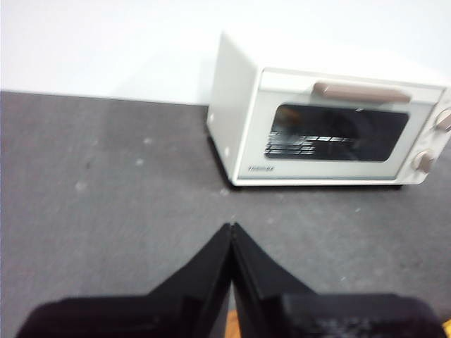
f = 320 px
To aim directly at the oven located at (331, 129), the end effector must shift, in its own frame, down.
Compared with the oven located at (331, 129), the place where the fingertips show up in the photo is lower.
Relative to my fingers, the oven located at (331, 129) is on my right.
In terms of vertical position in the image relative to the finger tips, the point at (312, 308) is further down.
